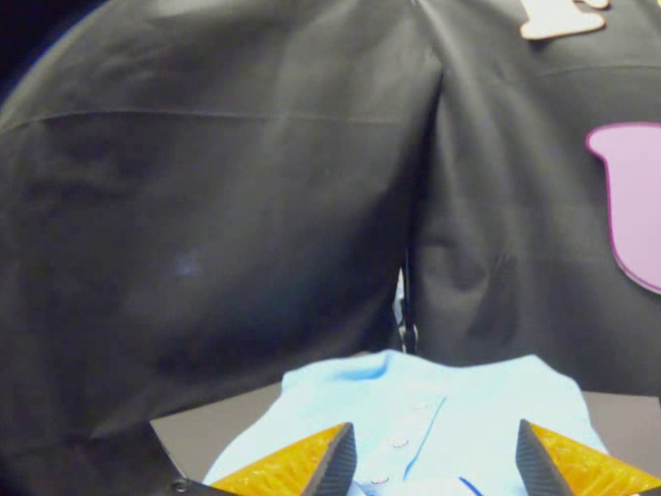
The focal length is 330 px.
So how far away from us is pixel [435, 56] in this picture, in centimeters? around 53.9 centimeters
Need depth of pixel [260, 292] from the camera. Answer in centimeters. around 39.3 centimeters
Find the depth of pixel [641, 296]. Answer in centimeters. around 31.6 centimeters
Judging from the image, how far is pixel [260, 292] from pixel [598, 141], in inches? around 20.9 inches
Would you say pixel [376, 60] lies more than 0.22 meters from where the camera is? yes
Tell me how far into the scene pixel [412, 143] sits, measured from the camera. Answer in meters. around 0.520 meters
